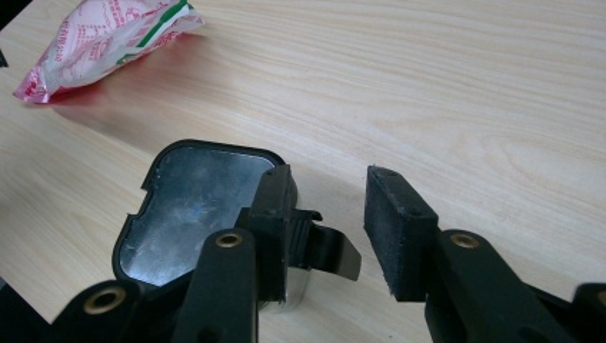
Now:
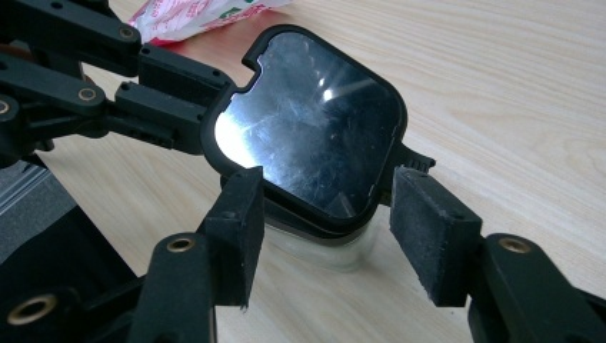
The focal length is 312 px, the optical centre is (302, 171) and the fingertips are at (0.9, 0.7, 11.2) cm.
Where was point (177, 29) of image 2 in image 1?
[83, 75]
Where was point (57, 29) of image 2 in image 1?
out of view
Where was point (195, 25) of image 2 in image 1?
[98, 70]
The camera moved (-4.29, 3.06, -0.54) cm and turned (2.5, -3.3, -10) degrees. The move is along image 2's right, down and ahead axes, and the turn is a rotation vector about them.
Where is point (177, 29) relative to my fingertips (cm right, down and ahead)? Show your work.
Same point in image 1: (83, 75)
Lens distortion: small
Corrected for the turn = (83, 75) rotated by (-2.5, 3.3, 10) degrees = (129, 60)
Disparity in x = 129 − 177 = -48 px
Pixels from centre = 129 − 302 = -173 px
Depth = (focal length × move right − pixels from centre × move ahead) ÷ disparity = (312 × (-4.29) − (-173) × (-0.54)) ÷ (-48) = (-1338.48 − 93.42) ÷ (-48) = -1431.9 ÷ (-48) = 29.8 cm
Right of the camera ≈ -12.0 cm
Down from the camera ≈ -13.7 cm
From the fingertips = (right, down, depth) − fingertips = (-12.0, -13.7, 29.8) − (0.9, 0.7, 11.2) = (-12.9, -14.4, 18.6) cm
Between the fingers? no
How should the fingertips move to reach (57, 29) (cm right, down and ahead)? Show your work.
Same point in image 1: out of view, so can't triangulate
Estimated depth ≈ 12.0 cm
Right of the camera = (x − centre x) × depth ÷ focal length = (57 − 302) × 12.0 ÷ 312 = -9.4 cm
Down from the camera = (y − centre y) × depth ÷ focal length = (29 − 171) × 12.0 ÷ 312 = -5.5 cm
From the fingertips = (right, down, depth) − fingertips = (-9.4, -5.5, 12.0) − (0.9, 0.7, 11.2) = (-10.3, -6.2, 0.8) cm
Between the fingers? no
